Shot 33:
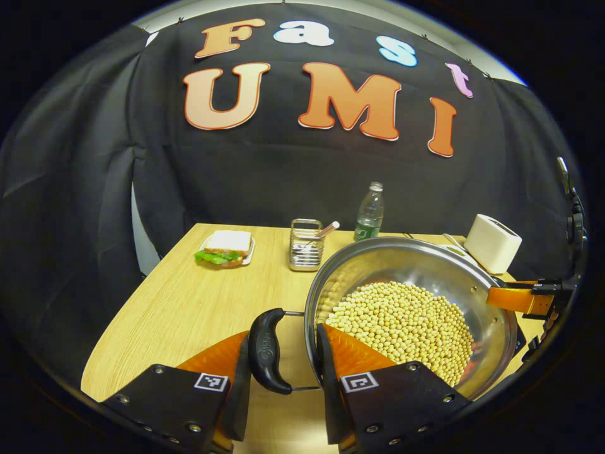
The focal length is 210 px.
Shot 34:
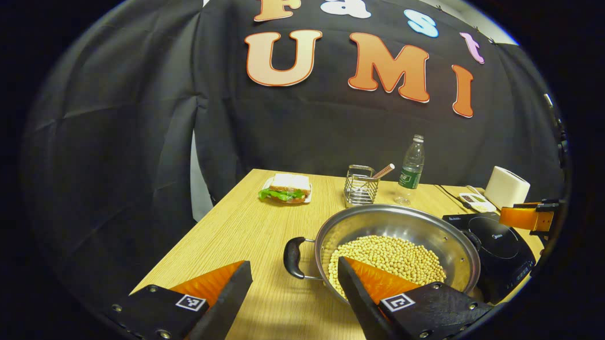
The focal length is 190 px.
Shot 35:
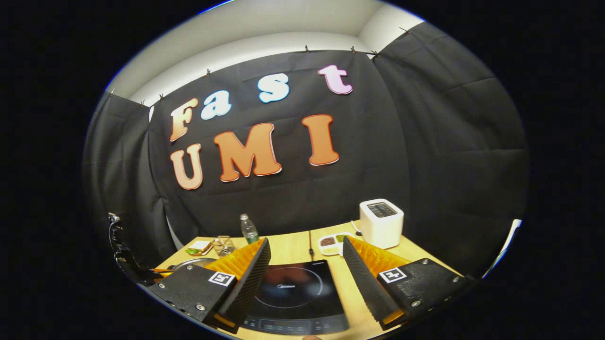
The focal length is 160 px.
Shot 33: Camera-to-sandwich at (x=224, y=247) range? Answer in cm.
The z-distance from the camera to the sandwich at (x=224, y=247) is 44.1 centimeters.
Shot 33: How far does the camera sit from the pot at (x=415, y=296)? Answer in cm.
In camera coordinates, the pot at (x=415, y=296) has a depth of 23.7 centimeters.
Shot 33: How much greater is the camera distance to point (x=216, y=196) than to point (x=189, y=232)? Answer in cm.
Seen from the camera, point (x=216, y=196) lies further off than point (x=189, y=232) by about 14.8 centimeters.
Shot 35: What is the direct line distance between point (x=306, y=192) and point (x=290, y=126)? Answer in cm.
The segment joining point (x=306, y=192) and point (x=290, y=126) has a length of 42.9 centimeters.
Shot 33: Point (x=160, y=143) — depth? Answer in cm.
Looking through the camera, point (x=160, y=143) is about 58.2 centimeters away.
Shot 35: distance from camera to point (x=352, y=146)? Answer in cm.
The z-distance from the camera to point (x=352, y=146) is 81.5 centimeters.
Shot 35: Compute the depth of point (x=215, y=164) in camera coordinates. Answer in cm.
From where the picture was taken, point (x=215, y=164) is about 80.3 centimeters away.
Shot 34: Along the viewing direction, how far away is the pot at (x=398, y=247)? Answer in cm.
From the lens, the pot at (x=398, y=247) is about 28.1 centimeters away.
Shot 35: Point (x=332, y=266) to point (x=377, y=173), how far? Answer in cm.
The estimated distance from point (x=377, y=173) to point (x=332, y=266) is 62.5 centimeters.
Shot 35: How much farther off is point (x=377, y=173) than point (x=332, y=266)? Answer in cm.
Point (x=377, y=173) is farther from the camera than point (x=332, y=266) by 37.7 centimeters.
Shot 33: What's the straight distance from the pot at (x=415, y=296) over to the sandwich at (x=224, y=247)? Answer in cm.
The 3D distance between the pot at (x=415, y=296) and the sandwich at (x=224, y=247) comes to 40.2 centimeters.
